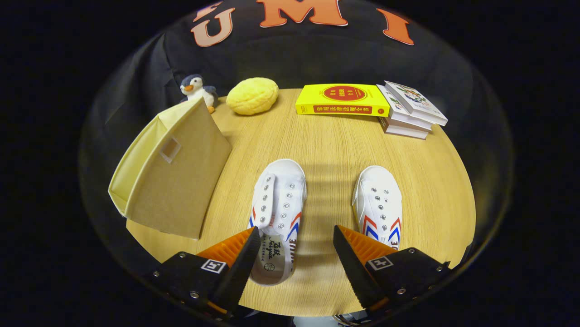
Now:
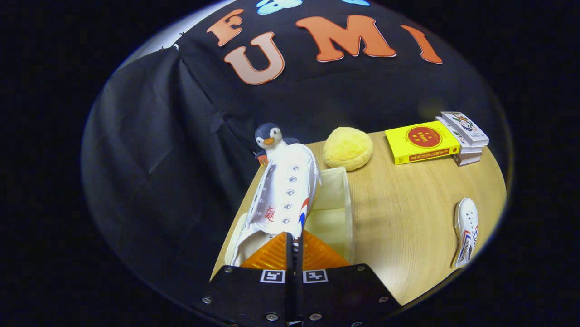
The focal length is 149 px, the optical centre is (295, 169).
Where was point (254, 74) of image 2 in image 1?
[207, 39]
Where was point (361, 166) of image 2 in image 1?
[260, 111]
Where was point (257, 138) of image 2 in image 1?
[181, 86]
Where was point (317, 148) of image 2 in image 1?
hidden
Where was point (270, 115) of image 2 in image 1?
[210, 71]
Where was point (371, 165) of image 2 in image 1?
[272, 112]
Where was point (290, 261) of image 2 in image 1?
on the gripper
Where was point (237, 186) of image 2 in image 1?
hidden
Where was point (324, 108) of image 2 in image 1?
[256, 64]
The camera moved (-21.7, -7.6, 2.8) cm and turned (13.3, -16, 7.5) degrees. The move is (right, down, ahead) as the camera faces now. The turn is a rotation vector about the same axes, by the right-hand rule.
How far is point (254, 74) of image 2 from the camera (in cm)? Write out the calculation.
In image 1: (207, 39)
Lens distortion: too large to triangulate
Depth by eye ≈ 56.4 cm
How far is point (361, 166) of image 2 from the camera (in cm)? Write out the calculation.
In image 1: (260, 111)
Lens distortion: too large to triangulate
Depth by eye ≈ 44.5 cm
